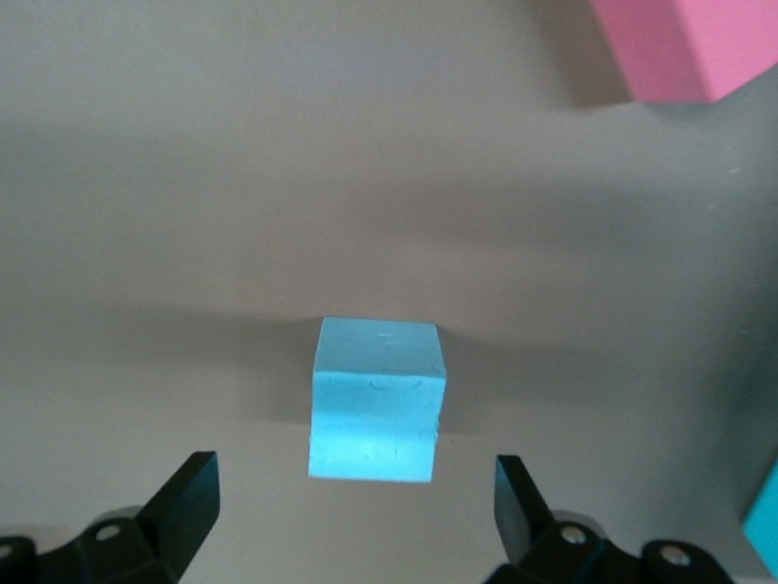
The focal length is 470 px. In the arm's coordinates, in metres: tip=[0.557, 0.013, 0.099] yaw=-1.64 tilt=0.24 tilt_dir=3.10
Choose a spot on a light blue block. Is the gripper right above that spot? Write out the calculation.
Light blue block: at (760, 526)
Spot straight below the gripper: (365, 392)
Gap right in the picture ≈ 0.252 m
Gap up in the picture ≈ -0.136 m
Picture right, in the arm's axes = (cos(yaw), sin(yaw)) = (cos(-1.64), sin(-1.64)) = (-0.069, -0.998)
Picture up, in the arm's axes = (-sin(yaw), cos(yaw)) = (0.998, -0.069)
Move = gap right × picture right + gap up × picture up = 0.252 × (-0.069, -0.998) + (-0.136) × (0.998, -0.069) = (-0.153, -0.242) m
Goal = tip + move = (0.557, 0.013) + (-0.153, -0.242) = (0.404, -0.229) m
Length of the move = √((-0.153)² + (-0.242)²) = 0.286 m
Lined up (within 0.02 m)? 0.286 ≥ 0.02, so no
